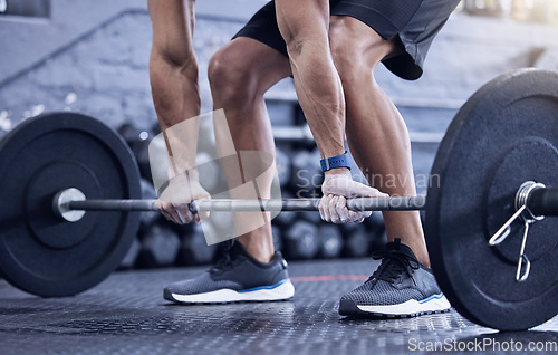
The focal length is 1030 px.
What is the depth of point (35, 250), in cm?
240.7
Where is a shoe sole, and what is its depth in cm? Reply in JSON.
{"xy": [236, 296], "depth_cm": 228.9}
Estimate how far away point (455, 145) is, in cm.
170.5
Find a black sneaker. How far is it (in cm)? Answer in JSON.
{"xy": [236, 280], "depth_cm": 229.4}
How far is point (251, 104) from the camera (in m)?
2.298
